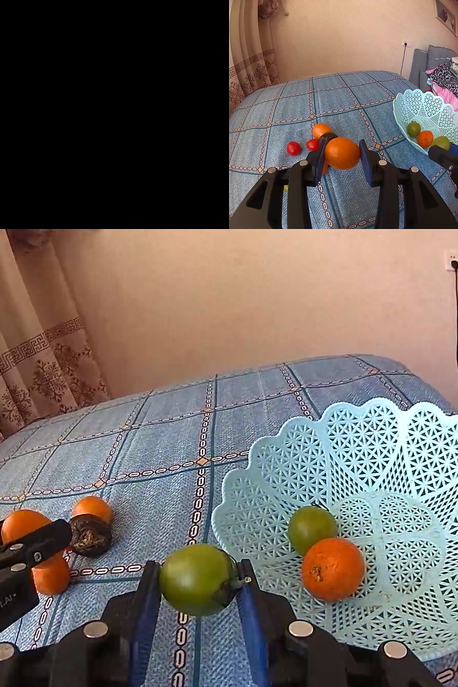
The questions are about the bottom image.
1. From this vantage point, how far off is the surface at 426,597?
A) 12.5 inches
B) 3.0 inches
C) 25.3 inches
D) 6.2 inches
D
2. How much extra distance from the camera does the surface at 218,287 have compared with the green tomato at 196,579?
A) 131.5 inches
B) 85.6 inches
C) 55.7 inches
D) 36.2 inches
D
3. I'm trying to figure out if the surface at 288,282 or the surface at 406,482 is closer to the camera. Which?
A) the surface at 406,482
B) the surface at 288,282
A
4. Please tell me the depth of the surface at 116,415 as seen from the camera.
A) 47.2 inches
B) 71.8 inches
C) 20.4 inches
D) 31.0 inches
C
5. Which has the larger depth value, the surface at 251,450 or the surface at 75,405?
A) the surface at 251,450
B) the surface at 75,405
B
